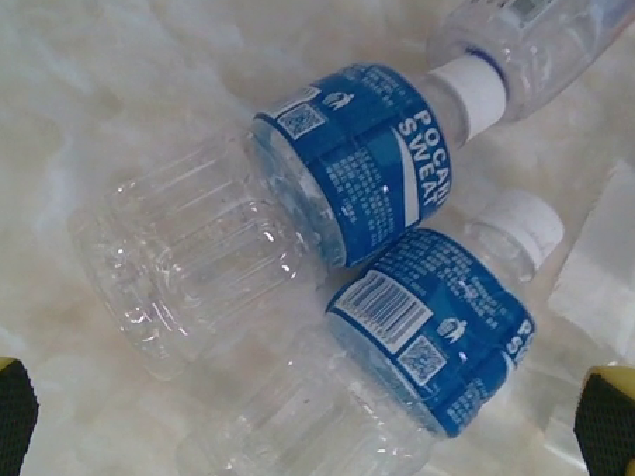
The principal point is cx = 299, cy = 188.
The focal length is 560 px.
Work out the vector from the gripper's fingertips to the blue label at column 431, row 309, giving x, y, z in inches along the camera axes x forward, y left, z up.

(3.3, -1.6, -0.2)

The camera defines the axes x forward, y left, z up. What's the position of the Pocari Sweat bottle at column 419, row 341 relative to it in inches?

(6.8, -1.5, -1.9)

